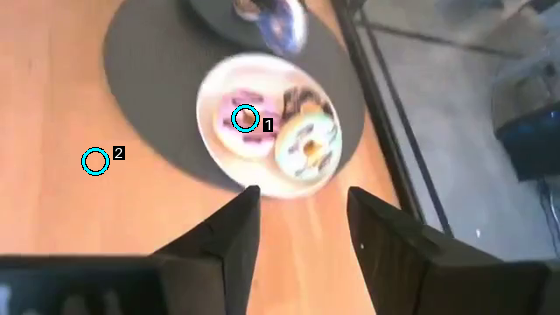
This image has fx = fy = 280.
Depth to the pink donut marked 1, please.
0.328 metres
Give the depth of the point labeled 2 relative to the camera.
0.276 metres
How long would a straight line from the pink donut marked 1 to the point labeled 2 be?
0.158 metres
